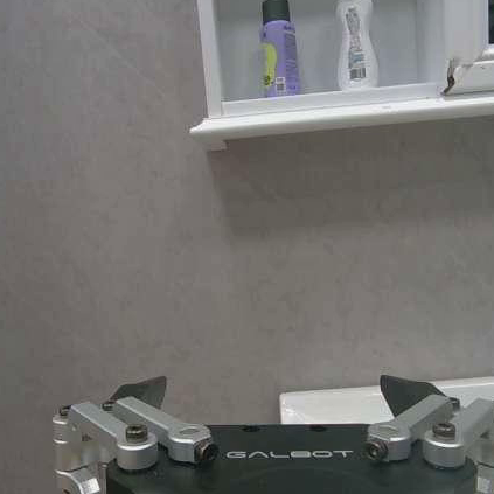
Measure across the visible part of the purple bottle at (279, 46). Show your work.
Actual size ≈ 4.0 cm
Endpoints: (263, 47), (296, 46)
Size in pixels = √((296 − 263)² + (47 − 46)²) = 33 px
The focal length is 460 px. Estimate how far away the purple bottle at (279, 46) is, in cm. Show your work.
Distance from the camera = focal length × actual size / size in pixels = 460 × 4.0 / 33 = 55.8 cm
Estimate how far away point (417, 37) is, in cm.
61.1
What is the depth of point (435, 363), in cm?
68.3
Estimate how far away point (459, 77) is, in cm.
51.4
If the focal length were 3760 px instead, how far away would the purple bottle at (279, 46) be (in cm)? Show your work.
Distance from the camera = focal length × actual size / size in pixels = 3760 × 4.0 / 33 = 455.8 cm
